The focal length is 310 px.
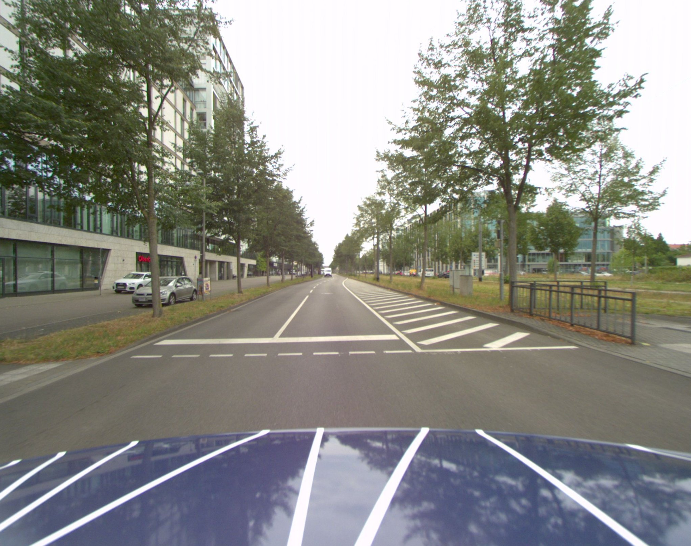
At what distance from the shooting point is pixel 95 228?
77.6 feet

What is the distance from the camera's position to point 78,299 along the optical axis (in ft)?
57.0

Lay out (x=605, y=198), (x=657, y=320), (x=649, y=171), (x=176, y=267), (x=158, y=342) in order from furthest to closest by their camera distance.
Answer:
(x=176, y=267) > (x=649, y=171) > (x=605, y=198) > (x=657, y=320) > (x=158, y=342)

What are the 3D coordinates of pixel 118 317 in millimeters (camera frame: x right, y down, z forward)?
(-8907, 1737, 11393)

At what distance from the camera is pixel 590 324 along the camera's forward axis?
8.42 m

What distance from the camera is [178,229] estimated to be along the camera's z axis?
40.6ft

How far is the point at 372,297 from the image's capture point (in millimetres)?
17515

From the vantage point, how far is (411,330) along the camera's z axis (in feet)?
27.4

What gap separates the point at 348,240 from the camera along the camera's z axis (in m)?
58.8

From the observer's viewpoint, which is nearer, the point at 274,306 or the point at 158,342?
the point at 158,342

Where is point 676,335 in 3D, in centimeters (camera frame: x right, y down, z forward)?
(695, 132, 718)

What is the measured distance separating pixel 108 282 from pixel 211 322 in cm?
2108

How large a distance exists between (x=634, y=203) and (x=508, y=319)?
1575 cm

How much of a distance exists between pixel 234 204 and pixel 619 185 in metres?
22.3

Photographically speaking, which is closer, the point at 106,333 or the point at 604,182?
the point at 106,333

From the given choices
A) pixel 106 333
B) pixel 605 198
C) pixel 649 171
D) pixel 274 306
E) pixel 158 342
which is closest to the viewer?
pixel 158 342

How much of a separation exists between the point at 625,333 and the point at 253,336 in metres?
8.72

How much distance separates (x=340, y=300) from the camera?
1653cm

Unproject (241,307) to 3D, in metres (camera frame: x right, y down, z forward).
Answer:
(-5.23, 1.70, 14.97)

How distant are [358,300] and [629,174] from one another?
18303 millimetres

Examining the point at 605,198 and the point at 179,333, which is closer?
the point at 179,333

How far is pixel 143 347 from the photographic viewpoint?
6801mm

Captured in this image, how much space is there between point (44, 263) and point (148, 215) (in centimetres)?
1547
